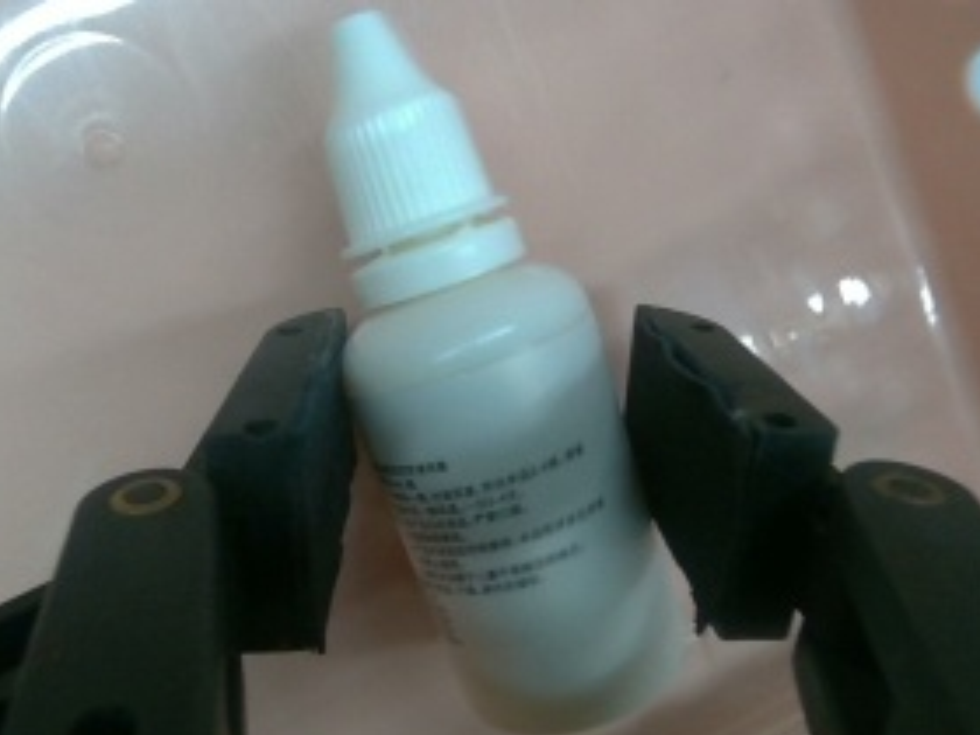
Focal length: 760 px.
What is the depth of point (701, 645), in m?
0.123
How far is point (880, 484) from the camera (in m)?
0.074
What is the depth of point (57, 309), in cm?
10.1
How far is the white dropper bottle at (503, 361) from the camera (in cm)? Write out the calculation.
True span ≈ 2.9 cm
Endpoints: (356, 404), (598, 335)
Span in the image = √((598 - 356)² + (404 - 335)²) = 252 px
Depth = focal length × true span / span in the image = 760 × 2.9 / 252 = 8.7 cm
